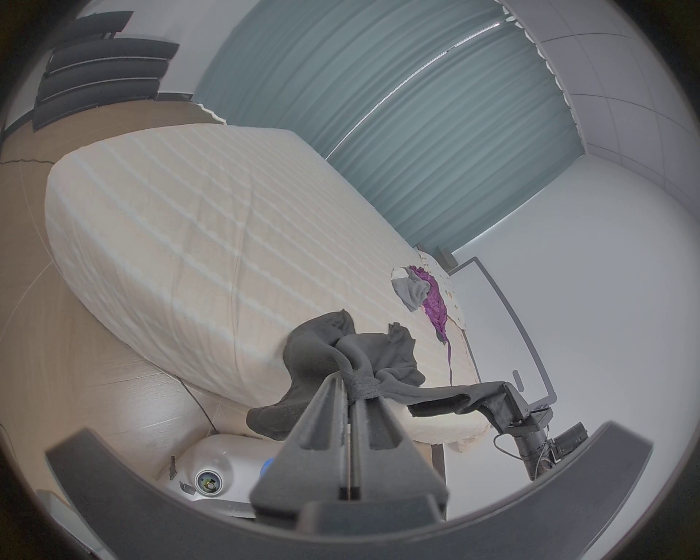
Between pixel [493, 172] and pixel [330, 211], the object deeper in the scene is pixel [493, 172].
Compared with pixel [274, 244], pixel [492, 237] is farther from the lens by 126.9 cm.
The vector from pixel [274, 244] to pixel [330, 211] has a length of 42.8 cm.
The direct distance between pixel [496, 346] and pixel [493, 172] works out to 162.4 cm.
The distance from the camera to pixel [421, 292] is 83.5 cm.
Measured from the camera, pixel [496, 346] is 111.1 cm away.
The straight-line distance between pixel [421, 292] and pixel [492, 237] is 157.4 cm.
